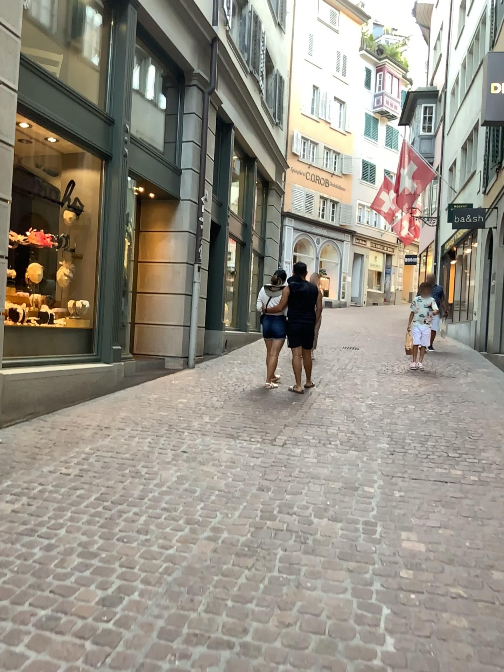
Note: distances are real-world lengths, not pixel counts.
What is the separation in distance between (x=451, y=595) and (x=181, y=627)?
1161mm

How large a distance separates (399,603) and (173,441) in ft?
8.11

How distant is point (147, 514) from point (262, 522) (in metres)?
0.64

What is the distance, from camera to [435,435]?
16.2 ft

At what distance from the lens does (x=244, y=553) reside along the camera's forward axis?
2715 millimetres

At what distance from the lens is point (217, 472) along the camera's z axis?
382 centimetres

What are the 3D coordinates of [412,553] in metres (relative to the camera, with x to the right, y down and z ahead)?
(0.80, 1.11, 2.76)

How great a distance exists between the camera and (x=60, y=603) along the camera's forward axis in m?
2.24

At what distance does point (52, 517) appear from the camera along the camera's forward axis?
302 cm

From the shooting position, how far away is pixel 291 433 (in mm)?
4848

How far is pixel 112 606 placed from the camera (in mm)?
2240

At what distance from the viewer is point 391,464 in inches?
162

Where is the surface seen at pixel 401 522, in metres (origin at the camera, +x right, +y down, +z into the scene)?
(0.84, 1.08, 3.12)

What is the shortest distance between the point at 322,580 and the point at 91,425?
2.85m

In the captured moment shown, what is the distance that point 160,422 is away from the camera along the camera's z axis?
4945 mm

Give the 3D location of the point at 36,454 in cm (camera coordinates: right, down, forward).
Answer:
(-155, 91, 403)
